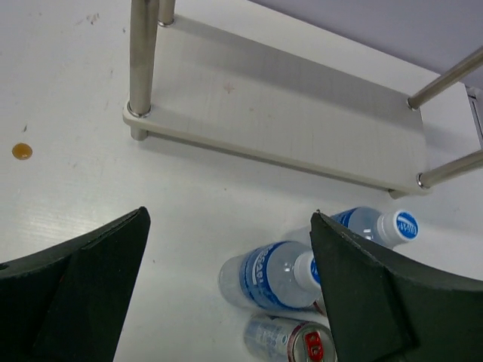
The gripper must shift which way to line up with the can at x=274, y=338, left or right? Right.
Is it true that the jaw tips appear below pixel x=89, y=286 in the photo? No.
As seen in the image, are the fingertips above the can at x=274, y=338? Yes.
